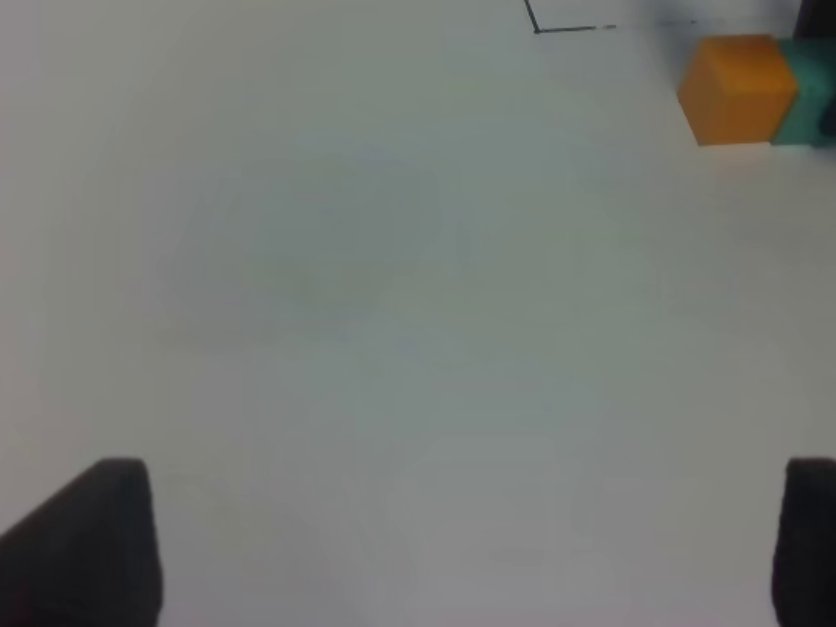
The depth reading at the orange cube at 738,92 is 46.8 cm.
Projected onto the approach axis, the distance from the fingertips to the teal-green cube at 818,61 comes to 37.3 cm.
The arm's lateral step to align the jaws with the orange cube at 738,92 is 14.1 cm to the right.
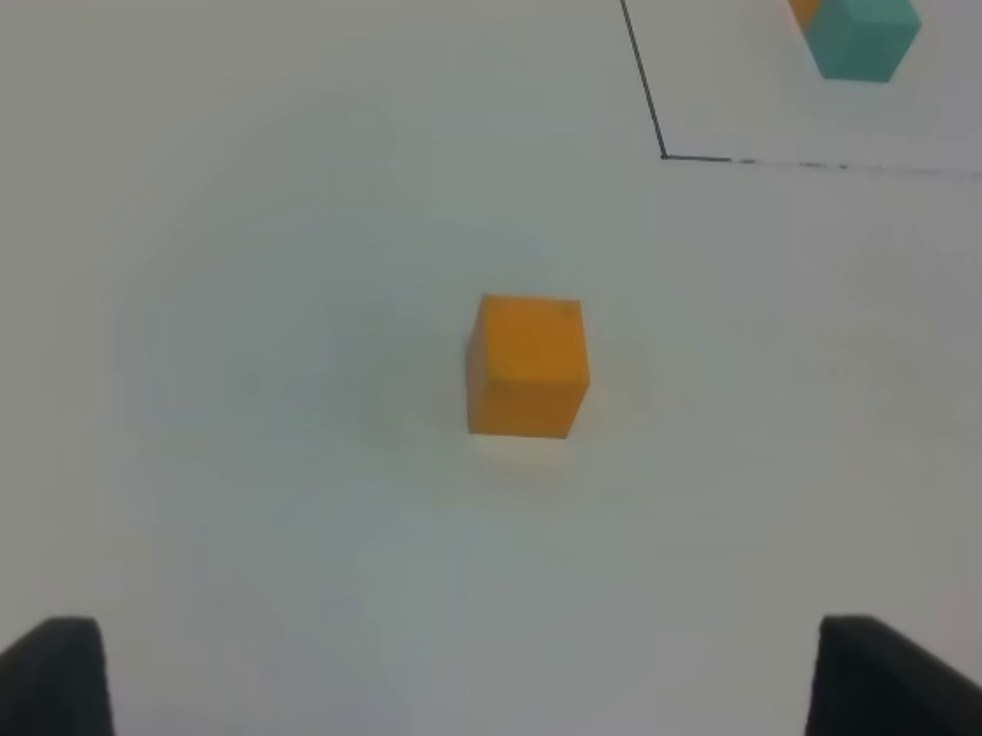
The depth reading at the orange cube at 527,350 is 39.5 cm.
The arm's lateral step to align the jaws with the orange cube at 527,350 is 3.0 cm to the right.
